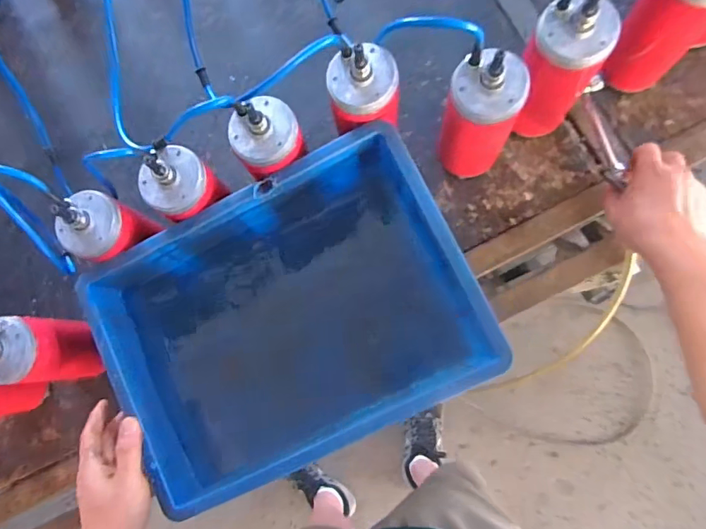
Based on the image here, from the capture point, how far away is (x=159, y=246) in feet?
1.735

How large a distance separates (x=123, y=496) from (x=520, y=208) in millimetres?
569

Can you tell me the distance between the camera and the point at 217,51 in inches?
28.19

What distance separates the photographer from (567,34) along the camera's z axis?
0.496 metres

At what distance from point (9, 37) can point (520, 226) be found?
829 millimetres

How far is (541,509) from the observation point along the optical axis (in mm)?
1276

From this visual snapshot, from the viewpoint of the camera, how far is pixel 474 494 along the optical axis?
67.9 centimetres

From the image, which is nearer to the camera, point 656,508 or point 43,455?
point 43,455

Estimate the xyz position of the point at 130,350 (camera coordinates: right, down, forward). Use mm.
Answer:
(-266, 103, 541)

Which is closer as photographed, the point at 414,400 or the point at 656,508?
the point at 414,400

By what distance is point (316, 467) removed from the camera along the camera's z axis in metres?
1.279

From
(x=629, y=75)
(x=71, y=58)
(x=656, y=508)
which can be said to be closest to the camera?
(x=629, y=75)

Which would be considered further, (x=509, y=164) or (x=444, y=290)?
(x=509, y=164)

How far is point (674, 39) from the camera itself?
0.568 metres

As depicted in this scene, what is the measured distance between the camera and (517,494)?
50.66 inches

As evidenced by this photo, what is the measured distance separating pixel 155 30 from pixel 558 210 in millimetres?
645

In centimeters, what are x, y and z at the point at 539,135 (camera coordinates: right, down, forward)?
(23.9, -16.4, 65.3)

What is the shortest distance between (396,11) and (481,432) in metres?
1.079

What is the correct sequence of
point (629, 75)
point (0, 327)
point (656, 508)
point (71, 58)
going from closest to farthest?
point (0, 327)
point (629, 75)
point (71, 58)
point (656, 508)

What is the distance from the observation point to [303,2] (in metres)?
0.713

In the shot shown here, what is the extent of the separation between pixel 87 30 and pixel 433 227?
0.648m

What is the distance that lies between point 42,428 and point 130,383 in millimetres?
249

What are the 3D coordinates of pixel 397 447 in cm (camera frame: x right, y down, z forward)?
(12.1, 51.1, 130.1)
